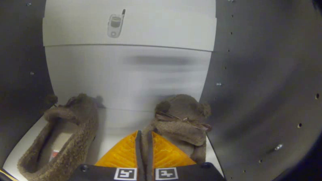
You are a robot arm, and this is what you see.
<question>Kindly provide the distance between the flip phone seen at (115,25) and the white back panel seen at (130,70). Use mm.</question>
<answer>about 96 mm</answer>
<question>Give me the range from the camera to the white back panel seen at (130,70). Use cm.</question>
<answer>about 23.5 cm</answer>
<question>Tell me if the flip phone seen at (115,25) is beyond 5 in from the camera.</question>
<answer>yes</answer>
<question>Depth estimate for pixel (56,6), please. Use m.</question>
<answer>about 0.145 m</answer>
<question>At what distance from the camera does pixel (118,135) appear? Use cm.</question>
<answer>about 20.1 cm</answer>
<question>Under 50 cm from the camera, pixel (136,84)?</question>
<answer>yes</answer>
